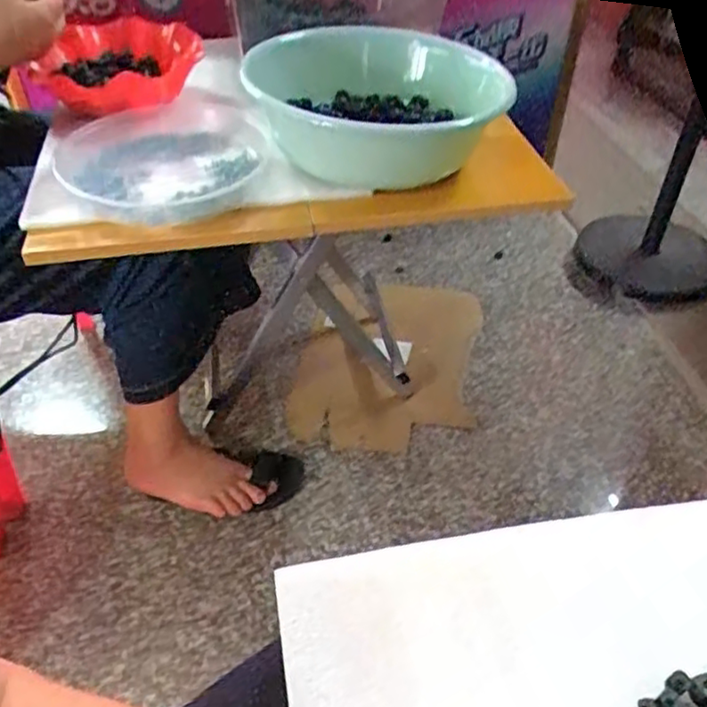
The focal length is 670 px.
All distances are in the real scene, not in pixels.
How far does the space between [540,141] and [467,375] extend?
77.0 cm

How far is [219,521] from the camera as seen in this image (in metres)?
1.06

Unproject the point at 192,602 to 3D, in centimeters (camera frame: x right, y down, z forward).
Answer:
(-23.0, 35.6, 95.5)

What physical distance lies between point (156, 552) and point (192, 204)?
553 millimetres

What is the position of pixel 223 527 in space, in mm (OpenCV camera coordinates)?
(-206, 276, 1056)

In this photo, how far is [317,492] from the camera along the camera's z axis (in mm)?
1113

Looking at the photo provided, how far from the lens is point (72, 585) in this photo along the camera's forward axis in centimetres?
98.6

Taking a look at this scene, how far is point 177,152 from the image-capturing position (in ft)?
3.04

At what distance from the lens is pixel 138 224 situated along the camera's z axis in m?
0.73

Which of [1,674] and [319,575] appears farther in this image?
[319,575]

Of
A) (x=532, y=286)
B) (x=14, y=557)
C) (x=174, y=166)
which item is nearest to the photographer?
(x=174, y=166)

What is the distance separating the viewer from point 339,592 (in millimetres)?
381

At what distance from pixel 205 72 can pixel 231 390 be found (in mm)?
553

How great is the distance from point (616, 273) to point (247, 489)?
1.02 m

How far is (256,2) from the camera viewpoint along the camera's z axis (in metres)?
1.05

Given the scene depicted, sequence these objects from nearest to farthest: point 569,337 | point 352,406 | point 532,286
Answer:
1. point 352,406
2. point 569,337
3. point 532,286

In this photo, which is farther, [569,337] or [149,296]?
[569,337]

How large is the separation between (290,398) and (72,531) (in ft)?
1.46

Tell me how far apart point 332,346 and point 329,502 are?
1.456 ft

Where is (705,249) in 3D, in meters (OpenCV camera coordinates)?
(0.801, -0.236, 1.519)

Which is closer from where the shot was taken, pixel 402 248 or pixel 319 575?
pixel 319 575

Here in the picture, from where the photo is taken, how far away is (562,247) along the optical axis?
5.674 feet

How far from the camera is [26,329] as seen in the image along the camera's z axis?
1454 millimetres
